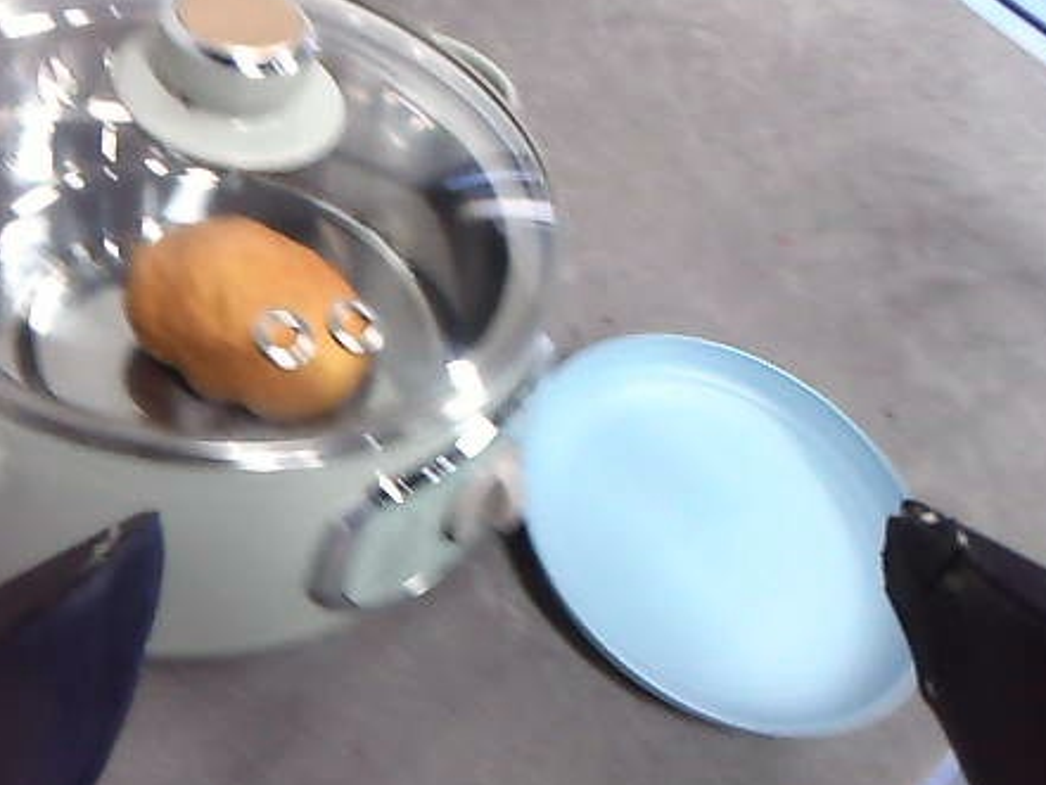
Width of the potato greater than 0.03 metres? (Y/N)
Answer:
Y
From this vantage point, how far off is the table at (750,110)?
Answer:
0.758 metres
How far do you reckon the table is from the potato at (245,316)?
Answer:
0.488 metres
Estimate depth: the potato.
Answer:
0.367 metres
